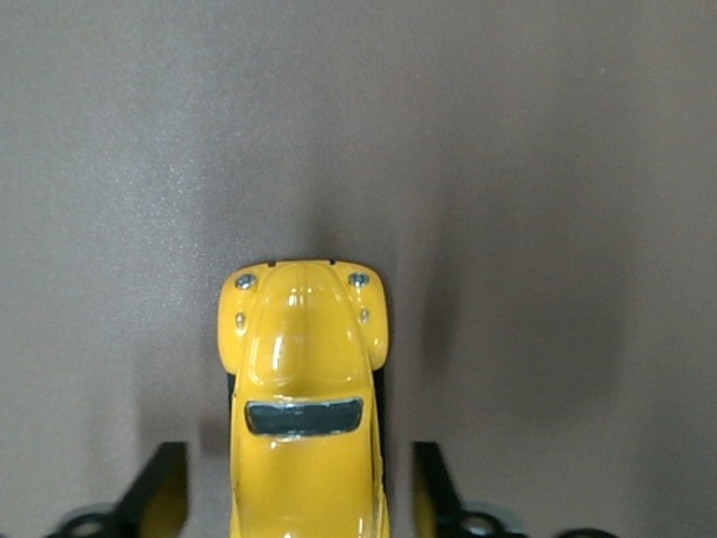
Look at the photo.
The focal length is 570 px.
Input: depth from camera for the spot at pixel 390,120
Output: 17.1cm
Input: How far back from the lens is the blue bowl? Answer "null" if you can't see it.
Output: null
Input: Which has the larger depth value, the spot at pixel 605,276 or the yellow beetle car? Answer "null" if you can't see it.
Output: the spot at pixel 605,276
